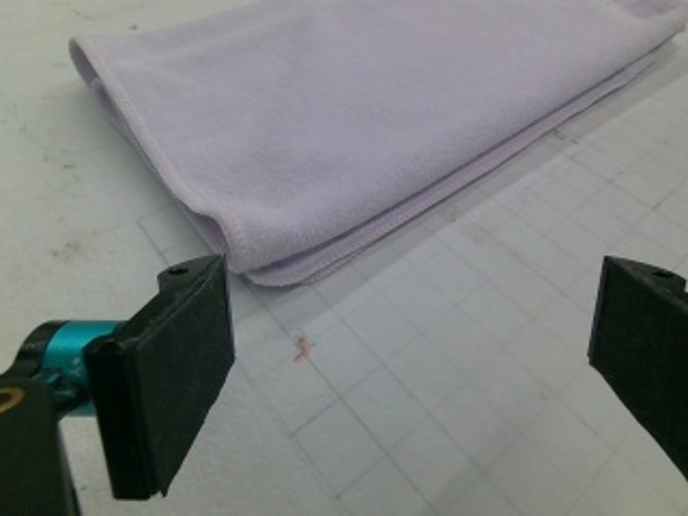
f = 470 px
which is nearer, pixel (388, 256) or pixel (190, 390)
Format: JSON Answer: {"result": "pixel (190, 390)"}
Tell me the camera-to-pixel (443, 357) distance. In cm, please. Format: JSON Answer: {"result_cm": 16.8}
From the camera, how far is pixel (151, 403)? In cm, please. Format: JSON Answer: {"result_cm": 7.1}
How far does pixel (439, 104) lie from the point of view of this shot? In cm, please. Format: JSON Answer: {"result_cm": 25.5}
